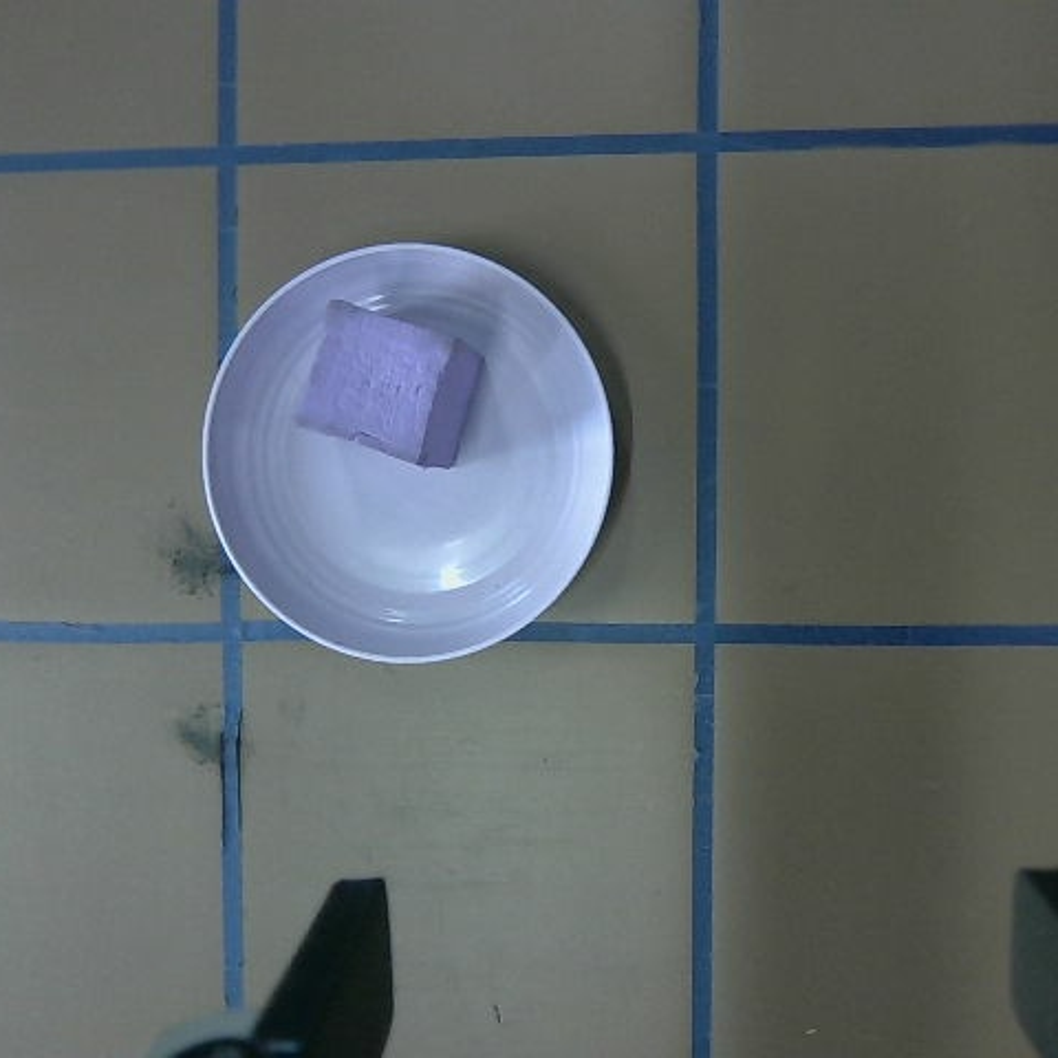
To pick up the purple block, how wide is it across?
About 7 cm
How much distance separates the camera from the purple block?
About 45 cm
